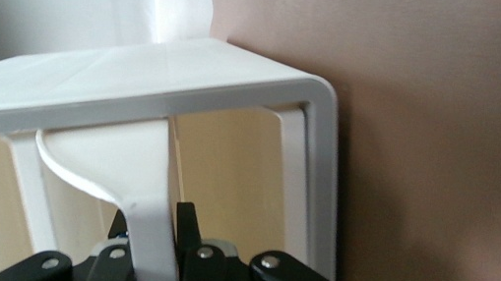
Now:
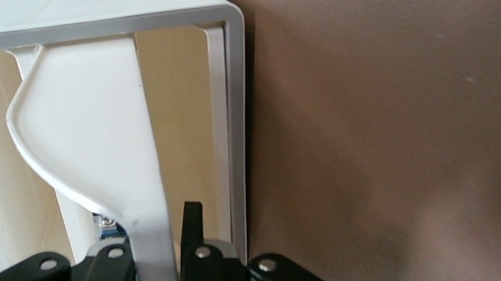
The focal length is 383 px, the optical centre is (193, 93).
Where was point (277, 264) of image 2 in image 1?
on the gripper
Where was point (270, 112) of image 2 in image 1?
[385, 243]
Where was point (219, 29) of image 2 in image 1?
[299, 113]
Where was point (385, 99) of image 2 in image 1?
out of view
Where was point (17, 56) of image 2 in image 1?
[15, 144]
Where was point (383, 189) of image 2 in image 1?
out of view
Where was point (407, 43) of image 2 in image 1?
out of view
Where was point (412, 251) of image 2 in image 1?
out of view
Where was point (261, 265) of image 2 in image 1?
on the gripper
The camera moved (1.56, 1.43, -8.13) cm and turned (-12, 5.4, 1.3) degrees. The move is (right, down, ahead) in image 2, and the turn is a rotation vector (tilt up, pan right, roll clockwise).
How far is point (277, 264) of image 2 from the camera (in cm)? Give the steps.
In image 1: it moves with the camera, so can't triangulate
Depth by eye ≈ 10.9 cm
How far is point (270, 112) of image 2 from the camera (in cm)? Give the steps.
In image 1: (385, 243)
Lens distortion: small
Corrected for the turn = (385, 243) rotated by (12, -5.4, -1.3) degrees = (335, 149)
Parallax in x = 335 - 270 = 65 px
Pixels from centre = 335 - 193 = 142 px
Depth = (focal length × move right - pixels from centre × move ahead) / parallax = (383 × 1.56 - 142 × (-8.13)) / 65 = (597.48 - (-1154.46)) / 65 = 1751.94 / 65 = 27.0 cm
